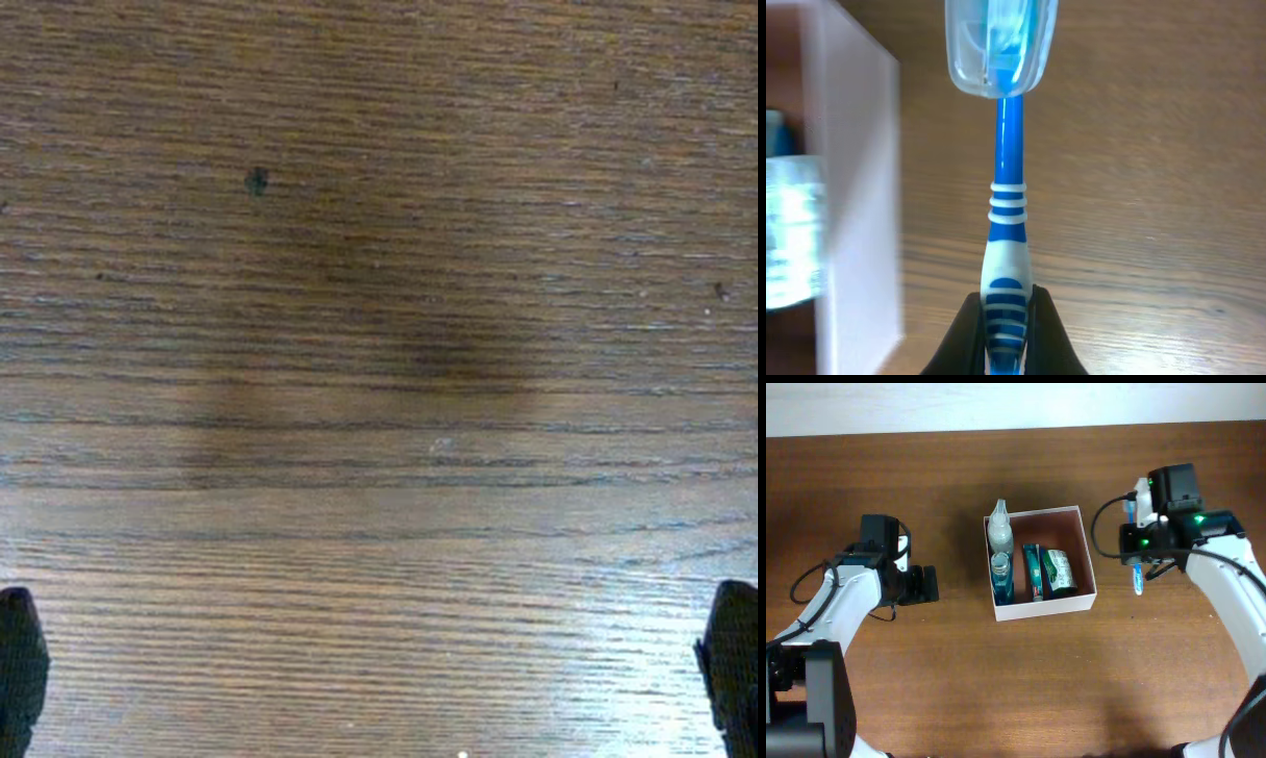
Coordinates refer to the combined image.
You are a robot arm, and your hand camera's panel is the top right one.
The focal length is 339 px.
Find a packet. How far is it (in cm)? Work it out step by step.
Pixel: (784, 229)
Edges: (780, 156), (797, 303)
Span in the image = sqrt((797 - 780)^2 + (303 - 156)^2) = 148 px
Real span: about 8.5 cm
Depth = focal length * real span / span in the image = 339 * 8.5 / 148 = 19.5 cm
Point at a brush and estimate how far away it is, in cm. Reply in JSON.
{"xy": [1008, 208], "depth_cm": 8.8}
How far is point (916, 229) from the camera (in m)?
0.23
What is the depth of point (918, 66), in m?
0.23
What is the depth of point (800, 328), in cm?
23.6
